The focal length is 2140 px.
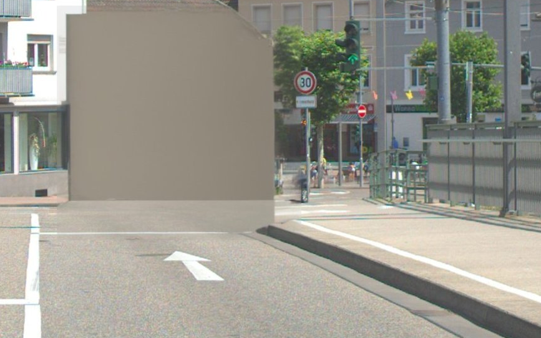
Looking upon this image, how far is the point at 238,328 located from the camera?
598 inches

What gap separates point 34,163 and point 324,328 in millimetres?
63775

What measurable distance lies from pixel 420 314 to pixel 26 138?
62.8m

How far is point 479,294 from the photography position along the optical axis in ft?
54.5

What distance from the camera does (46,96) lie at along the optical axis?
78996 millimetres

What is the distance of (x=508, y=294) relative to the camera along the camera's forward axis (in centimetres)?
1649

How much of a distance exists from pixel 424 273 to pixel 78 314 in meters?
4.02

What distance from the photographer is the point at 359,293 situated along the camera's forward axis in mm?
18328

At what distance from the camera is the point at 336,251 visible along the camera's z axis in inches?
969

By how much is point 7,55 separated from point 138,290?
59.4 metres

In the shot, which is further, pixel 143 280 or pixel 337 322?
pixel 143 280

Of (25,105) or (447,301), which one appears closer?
(447,301)

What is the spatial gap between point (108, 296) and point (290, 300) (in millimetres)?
1555

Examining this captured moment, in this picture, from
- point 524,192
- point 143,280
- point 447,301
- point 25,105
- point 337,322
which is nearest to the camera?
point 337,322

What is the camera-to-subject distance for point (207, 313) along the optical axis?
638 inches

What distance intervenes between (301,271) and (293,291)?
9.16ft

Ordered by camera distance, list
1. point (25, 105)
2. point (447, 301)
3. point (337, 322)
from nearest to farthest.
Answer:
1. point (337, 322)
2. point (447, 301)
3. point (25, 105)

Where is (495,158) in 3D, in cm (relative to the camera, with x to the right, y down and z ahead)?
(331, -16, 3166)

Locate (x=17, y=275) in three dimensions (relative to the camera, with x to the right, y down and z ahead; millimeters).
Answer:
(-2394, 1007, 20190)

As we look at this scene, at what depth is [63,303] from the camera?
17.1 meters

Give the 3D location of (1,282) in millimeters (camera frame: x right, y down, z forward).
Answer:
(-2436, 1023, 19316)

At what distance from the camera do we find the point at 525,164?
97.2ft
